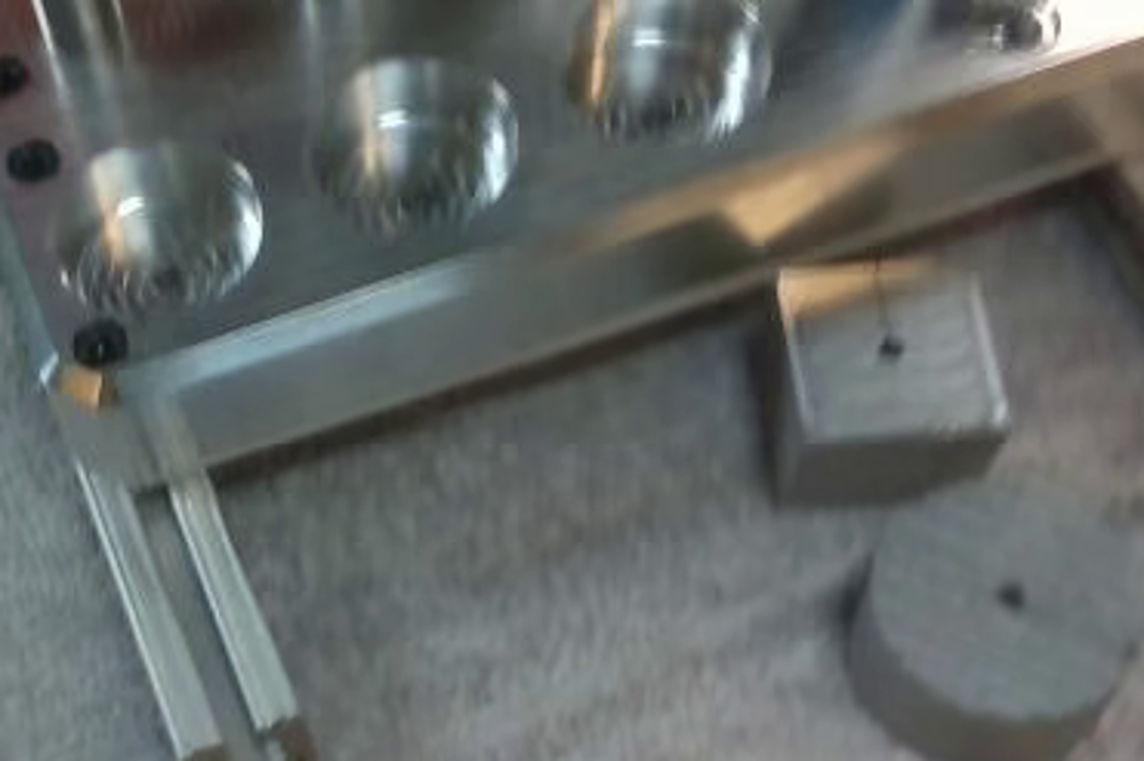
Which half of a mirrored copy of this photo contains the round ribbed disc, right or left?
Left.
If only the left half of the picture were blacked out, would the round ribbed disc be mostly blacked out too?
No.
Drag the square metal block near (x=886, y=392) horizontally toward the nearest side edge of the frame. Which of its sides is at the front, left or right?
Right.
